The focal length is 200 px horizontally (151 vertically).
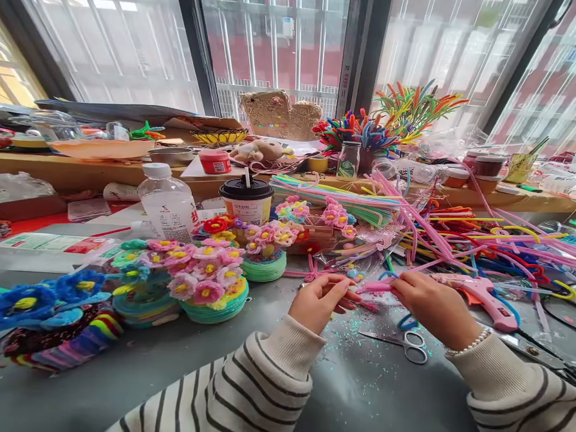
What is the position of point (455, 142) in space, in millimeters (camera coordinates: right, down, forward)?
(576, -339, 582)

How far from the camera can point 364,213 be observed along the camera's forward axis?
393mm

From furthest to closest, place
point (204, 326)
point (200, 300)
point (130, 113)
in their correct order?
point (130, 113) > point (204, 326) > point (200, 300)

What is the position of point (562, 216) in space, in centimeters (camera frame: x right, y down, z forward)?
(87.2, 0.6, 47.8)

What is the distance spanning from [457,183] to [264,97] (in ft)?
3.208

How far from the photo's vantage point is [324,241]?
40.2 centimetres

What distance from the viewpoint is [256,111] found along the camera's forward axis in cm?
101.0

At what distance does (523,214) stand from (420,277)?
63.9 cm

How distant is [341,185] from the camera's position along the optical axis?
488 millimetres

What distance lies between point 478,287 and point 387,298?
162 millimetres

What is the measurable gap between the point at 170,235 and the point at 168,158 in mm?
364

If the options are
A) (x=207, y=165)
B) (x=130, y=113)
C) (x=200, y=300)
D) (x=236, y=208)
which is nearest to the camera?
(x=200, y=300)

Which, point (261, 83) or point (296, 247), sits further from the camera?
point (261, 83)

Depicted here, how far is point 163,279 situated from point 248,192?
18.5 centimetres

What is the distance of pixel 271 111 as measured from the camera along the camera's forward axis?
3.275 ft

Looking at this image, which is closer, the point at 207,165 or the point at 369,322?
the point at 369,322

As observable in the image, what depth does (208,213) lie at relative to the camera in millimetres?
482

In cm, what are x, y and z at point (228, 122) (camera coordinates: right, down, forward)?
(-23.8, -52.0, 90.0)

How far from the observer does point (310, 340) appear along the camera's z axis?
7.93 inches

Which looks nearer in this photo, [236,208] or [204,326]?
[204,326]

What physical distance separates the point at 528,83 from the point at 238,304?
1531mm

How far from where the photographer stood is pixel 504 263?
349 millimetres

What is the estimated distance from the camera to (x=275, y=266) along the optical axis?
0.348m
